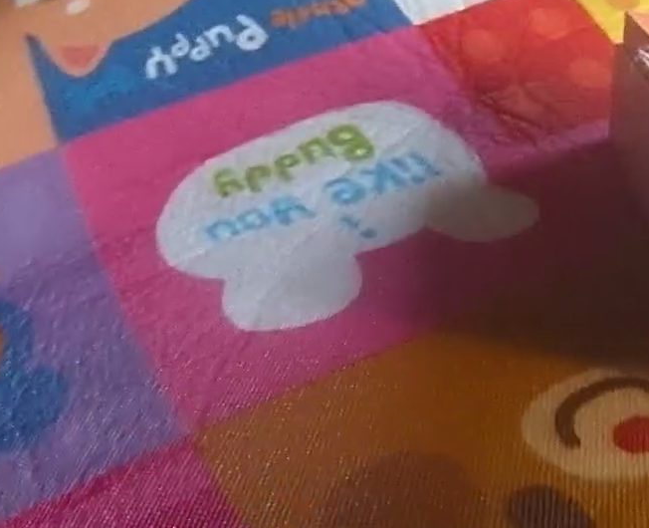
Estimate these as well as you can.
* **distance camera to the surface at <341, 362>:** 224 mm
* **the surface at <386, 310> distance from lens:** 246 mm
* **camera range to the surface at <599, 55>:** 387 mm
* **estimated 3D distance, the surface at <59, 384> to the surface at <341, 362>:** 95 mm
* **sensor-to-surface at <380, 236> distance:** 291 mm
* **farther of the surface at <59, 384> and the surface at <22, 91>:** The surface at <22, 91>
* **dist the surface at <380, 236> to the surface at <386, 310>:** 52 mm
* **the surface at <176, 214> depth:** 325 mm
